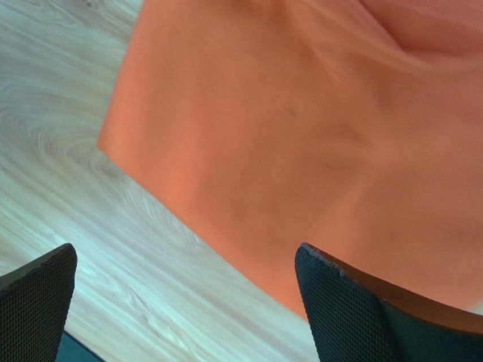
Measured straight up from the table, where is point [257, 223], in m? roughly 0.017 meters
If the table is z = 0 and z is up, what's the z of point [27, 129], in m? roughly 0.000 meters
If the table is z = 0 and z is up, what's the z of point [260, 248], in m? roughly 0.020 meters
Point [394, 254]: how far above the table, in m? roughly 0.016 meters
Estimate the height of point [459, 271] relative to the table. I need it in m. roughly 0.018 meters
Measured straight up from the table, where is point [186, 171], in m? roughly 0.015 meters
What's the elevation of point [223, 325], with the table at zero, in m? roughly 0.000 meters
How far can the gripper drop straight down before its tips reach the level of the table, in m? roughly 0.082 meters
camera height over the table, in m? roughly 0.203 meters
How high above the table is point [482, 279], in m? roughly 0.018 meters
